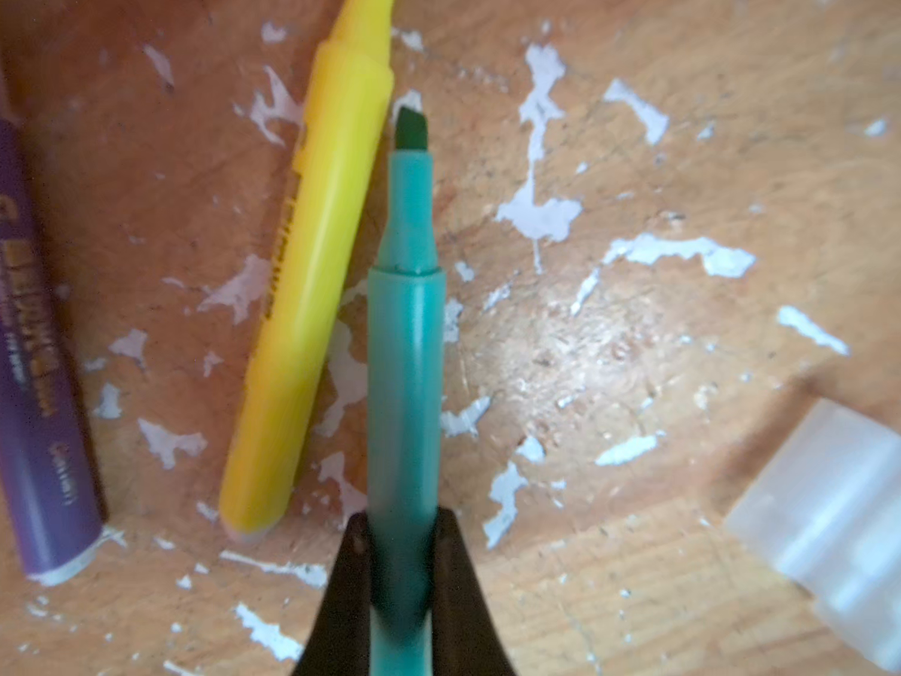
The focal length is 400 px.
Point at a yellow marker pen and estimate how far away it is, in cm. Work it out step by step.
Pixel: (351, 82)
Edges: (277, 239), (350, 256)
Size in the image = √((350 - 277)² + (256 - 239)²) = 75 px
True size ≈ 1.4 cm
Distance from the camera = focal length × true size / size in the image = 400 × 1.4 / 75 = 7.5 cm
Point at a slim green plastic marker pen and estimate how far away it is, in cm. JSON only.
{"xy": [406, 279], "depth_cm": 7.1}
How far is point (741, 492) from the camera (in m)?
0.100
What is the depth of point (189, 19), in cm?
8.1
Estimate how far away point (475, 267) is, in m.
0.090
